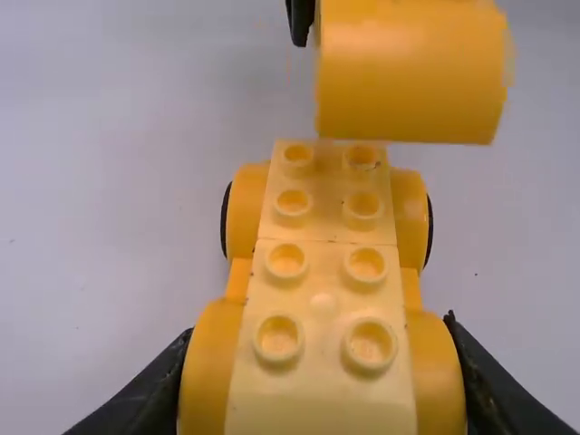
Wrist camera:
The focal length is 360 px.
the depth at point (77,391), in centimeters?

about 9.5 cm

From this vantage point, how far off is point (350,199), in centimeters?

about 8.5 cm

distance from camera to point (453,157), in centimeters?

about 16.1 cm

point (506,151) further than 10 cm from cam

yes

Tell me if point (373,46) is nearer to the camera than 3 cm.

no

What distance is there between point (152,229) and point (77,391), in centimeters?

about 5.6 cm

